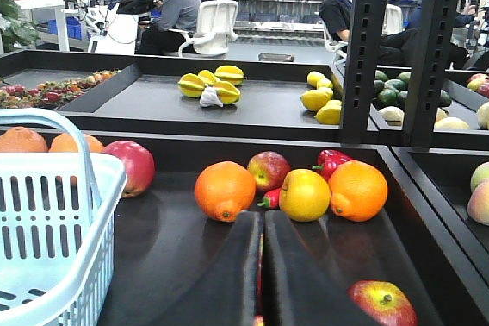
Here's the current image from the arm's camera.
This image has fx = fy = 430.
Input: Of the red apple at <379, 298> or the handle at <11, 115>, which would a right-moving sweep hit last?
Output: the red apple
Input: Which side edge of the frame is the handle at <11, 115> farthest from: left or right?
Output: right
